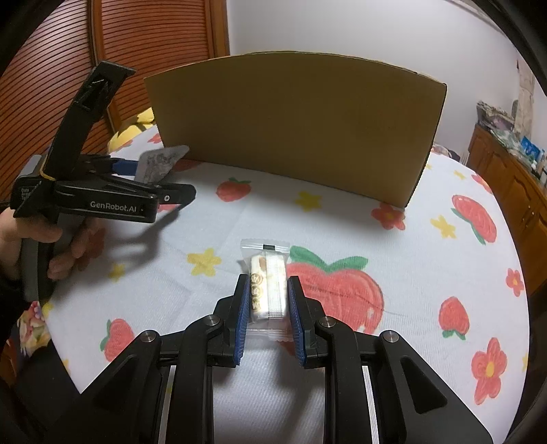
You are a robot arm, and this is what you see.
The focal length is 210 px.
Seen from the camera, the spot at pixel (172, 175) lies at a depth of 230 millimetres.
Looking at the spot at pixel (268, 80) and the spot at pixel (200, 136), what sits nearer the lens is the spot at pixel (268, 80).
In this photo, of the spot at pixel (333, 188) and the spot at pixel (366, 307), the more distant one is the spot at pixel (333, 188).
